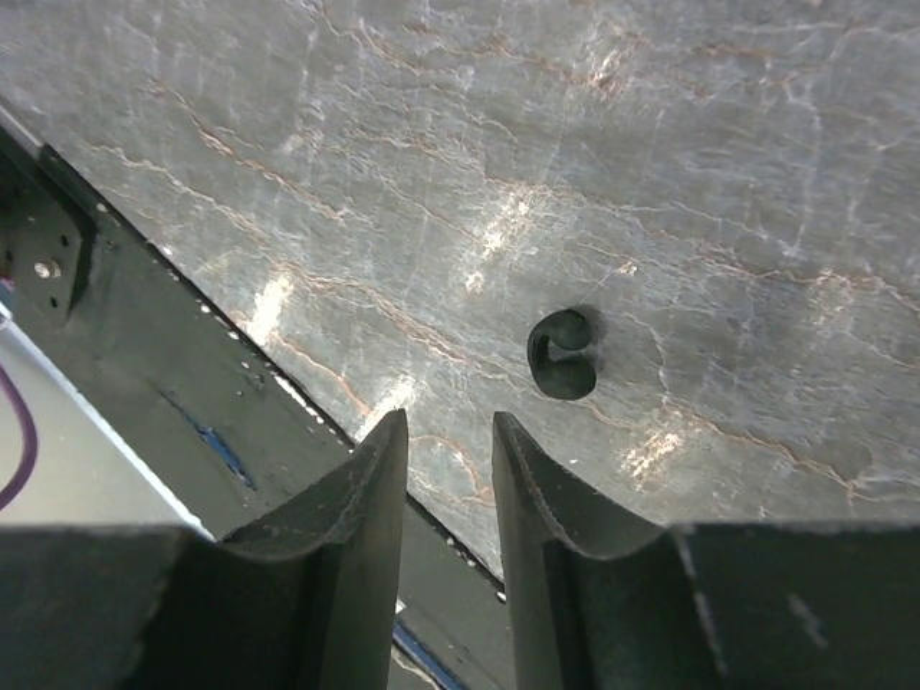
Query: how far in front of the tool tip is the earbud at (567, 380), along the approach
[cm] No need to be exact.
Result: 2 centimetres
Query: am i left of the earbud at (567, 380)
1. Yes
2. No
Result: 1. Yes
